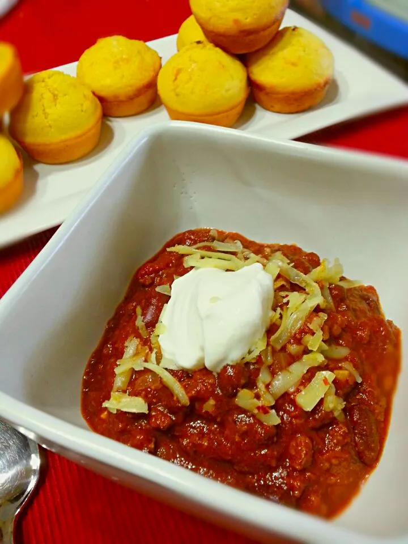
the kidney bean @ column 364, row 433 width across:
8 mm
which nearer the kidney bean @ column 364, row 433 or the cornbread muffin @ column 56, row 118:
The kidney bean
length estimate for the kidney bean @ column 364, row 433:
19 mm
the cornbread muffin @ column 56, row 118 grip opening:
41 mm
